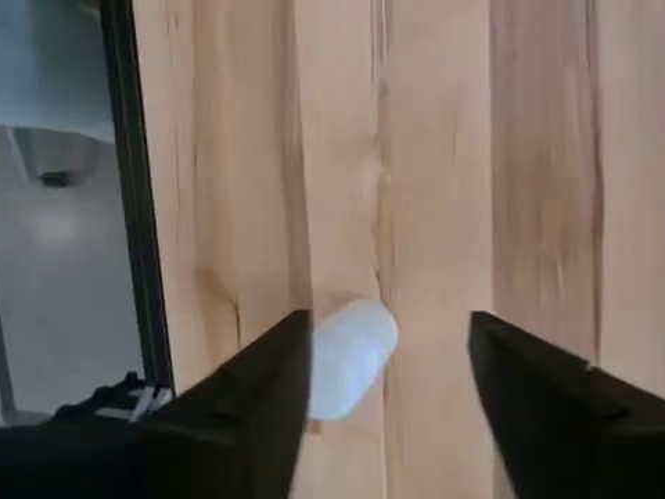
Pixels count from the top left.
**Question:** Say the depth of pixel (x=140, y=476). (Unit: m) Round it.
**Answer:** 0.04m

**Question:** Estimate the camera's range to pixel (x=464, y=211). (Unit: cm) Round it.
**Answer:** 19cm

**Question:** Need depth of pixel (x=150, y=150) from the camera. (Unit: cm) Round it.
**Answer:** 25cm

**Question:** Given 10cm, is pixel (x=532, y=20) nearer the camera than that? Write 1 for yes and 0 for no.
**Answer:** 0

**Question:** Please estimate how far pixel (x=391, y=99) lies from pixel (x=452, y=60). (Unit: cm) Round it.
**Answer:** 3cm

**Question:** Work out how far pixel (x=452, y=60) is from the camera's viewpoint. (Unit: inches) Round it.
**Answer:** 7in

